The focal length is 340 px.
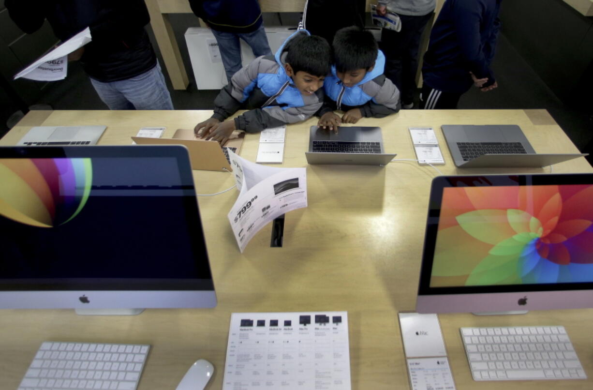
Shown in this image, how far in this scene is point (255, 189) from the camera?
34.1 inches

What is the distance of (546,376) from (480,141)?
833mm

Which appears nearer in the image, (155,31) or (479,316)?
(479,316)

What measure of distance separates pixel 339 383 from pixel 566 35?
3129 millimetres

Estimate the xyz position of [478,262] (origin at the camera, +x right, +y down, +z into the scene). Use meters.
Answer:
(0.37, 0.14, 0.68)

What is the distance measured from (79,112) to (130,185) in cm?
115

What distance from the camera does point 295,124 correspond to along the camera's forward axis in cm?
141

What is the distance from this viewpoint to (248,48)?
2.41m

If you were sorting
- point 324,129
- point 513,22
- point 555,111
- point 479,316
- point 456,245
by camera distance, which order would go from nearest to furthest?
1. point 456,245
2. point 479,316
3. point 324,129
4. point 555,111
5. point 513,22

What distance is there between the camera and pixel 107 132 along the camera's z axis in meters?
1.40

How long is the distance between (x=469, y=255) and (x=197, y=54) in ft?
8.23

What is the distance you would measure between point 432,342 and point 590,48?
2.72 metres

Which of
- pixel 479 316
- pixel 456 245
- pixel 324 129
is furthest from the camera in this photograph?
pixel 324 129

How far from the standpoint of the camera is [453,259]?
0.68 metres

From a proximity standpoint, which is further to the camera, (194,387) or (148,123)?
(148,123)

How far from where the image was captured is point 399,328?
0.81m

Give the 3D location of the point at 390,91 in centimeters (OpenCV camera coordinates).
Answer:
(38, -42, 137)

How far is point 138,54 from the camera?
1572 millimetres

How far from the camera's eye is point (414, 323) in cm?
80

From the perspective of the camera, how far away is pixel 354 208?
1.08 meters

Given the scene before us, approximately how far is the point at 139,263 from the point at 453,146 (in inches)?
44.0

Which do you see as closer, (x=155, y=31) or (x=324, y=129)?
(x=324, y=129)

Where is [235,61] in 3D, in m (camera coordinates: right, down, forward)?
(-0.44, -0.96, 2.42)
